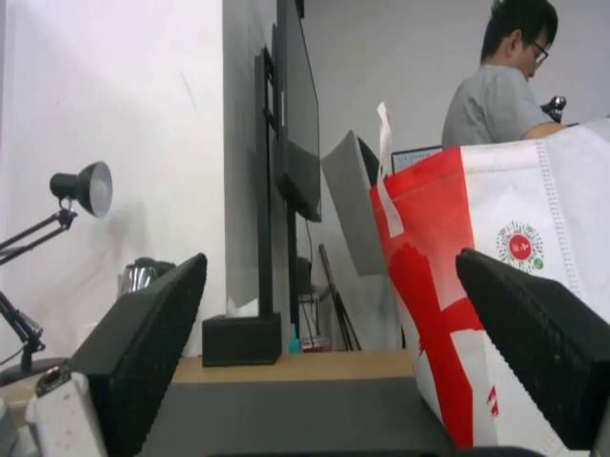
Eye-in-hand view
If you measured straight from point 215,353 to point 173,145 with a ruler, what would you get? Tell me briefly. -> Looks like 0.545 m.
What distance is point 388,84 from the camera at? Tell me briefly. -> 3.305 m or so.
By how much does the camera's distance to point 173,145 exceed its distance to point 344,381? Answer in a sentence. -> That's about 0.363 m.
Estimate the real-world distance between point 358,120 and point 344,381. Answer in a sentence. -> That's roughly 2.945 m.
